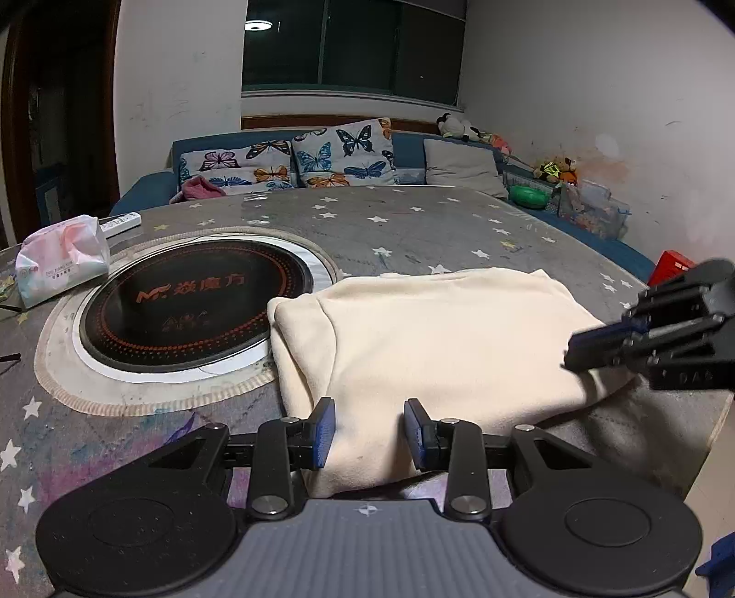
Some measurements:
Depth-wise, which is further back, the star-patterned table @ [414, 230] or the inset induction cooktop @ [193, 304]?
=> the star-patterned table
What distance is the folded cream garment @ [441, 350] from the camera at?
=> 0.195 metres
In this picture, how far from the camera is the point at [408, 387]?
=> 0.168 metres
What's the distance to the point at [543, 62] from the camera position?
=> 1.754 metres
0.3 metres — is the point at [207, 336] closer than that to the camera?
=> yes
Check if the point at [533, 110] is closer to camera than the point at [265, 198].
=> no
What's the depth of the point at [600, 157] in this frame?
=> 1.673 metres
